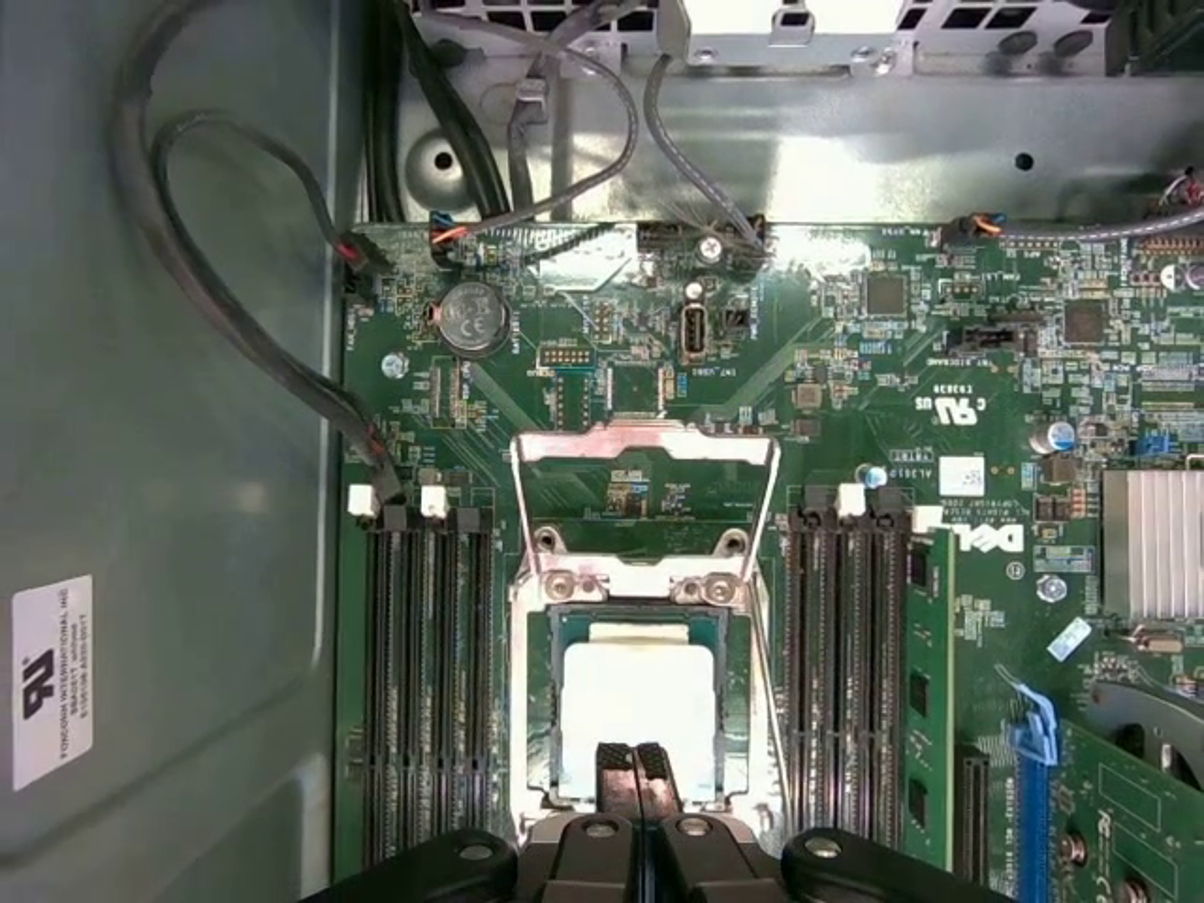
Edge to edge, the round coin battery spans one inch.
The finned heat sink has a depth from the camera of eight inches.
